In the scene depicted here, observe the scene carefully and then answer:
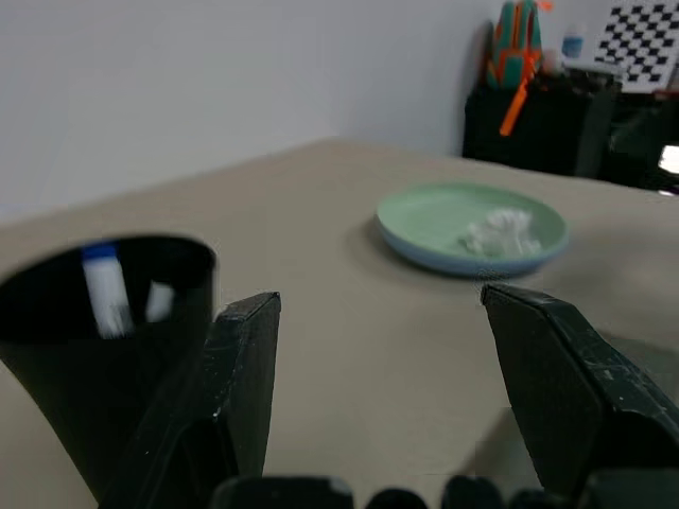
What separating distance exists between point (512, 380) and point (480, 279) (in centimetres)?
30.7

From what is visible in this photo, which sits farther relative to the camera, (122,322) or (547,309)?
(122,322)

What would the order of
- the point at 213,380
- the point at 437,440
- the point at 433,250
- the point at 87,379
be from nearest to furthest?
the point at 213,380 → the point at 87,379 → the point at 437,440 → the point at 433,250

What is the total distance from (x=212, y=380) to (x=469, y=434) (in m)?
0.206

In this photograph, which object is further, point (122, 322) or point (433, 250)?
point (433, 250)

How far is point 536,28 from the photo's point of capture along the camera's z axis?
1224 millimetres

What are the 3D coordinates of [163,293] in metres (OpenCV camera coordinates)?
(-0.085, 0.018, 0.198)

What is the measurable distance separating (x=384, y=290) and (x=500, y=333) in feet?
0.892

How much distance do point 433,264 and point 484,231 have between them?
9.8 centimetres

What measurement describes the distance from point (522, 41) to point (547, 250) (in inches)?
43.69

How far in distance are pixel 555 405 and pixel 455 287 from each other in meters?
0.307

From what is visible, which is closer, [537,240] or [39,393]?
[39,393]

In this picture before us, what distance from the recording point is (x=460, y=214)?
50.1cm

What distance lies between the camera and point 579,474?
6.4 centimetres

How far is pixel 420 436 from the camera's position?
0.230 m

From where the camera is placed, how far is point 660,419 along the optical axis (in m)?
0.057

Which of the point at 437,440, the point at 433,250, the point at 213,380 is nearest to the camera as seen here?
the point at 213,380

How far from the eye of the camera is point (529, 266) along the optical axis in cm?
38.1

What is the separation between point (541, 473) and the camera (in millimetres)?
76

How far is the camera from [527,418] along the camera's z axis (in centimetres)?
8.2

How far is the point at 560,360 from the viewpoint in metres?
0.069

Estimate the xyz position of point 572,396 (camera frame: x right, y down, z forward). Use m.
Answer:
(0.037, 0.022, 0.066)

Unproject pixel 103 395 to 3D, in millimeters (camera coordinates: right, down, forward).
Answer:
(-90, 53, 156)
